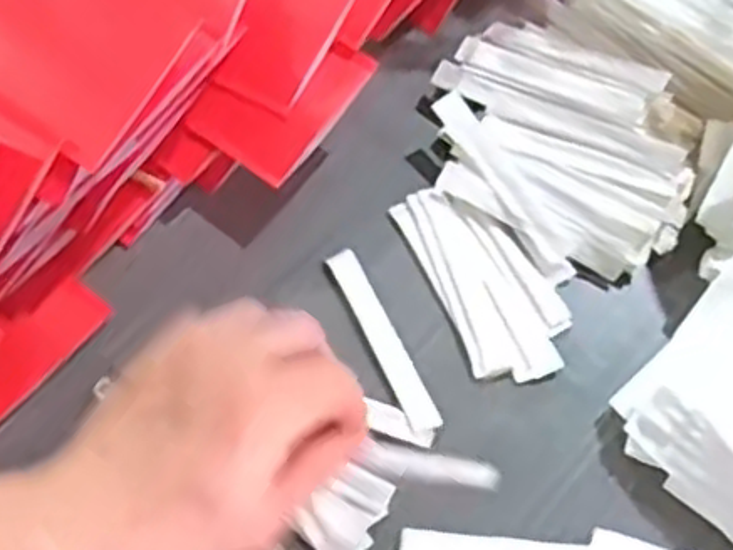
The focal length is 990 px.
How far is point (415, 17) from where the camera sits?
498 millimetres

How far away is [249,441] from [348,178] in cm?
18.6

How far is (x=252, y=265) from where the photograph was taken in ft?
1.45

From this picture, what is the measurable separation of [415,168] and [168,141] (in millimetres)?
116

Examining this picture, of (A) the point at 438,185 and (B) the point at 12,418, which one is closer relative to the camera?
(B) the point at 12,418

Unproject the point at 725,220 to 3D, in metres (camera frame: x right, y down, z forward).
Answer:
(0.161, -0.024, 0.446)

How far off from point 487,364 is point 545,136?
10.9 cm

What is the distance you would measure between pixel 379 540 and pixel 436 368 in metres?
0.08

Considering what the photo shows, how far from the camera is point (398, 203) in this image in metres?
0.46

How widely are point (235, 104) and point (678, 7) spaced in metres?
0.20

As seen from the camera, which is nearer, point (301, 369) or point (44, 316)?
point (301, 369)

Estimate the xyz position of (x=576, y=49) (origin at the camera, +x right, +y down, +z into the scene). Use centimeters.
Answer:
(10.1, -10.8, 47.6)

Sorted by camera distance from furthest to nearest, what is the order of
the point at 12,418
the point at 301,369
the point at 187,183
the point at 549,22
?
1. the point at 549,22
2. the point at 187,183
3. the point at 12,418
4. the point at 301,369

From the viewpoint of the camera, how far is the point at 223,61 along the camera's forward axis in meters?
0.44

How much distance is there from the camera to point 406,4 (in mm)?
479

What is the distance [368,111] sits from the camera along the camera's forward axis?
19.13 inches

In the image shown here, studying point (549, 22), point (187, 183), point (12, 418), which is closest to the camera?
point (12, 418)

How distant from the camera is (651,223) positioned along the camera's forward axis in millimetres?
441

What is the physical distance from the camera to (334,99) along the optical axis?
439mm

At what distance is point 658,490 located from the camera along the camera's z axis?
16.16 inches

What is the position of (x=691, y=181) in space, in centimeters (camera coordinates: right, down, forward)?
(14.8, -4.2, 45.2)

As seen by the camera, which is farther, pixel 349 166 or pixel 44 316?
pixel 349 166

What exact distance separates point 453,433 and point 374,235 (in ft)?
0.32
